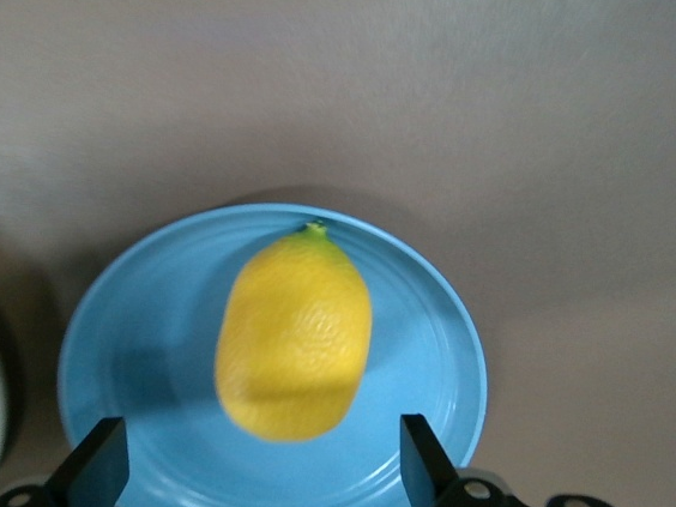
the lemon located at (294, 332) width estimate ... 0.06 metres
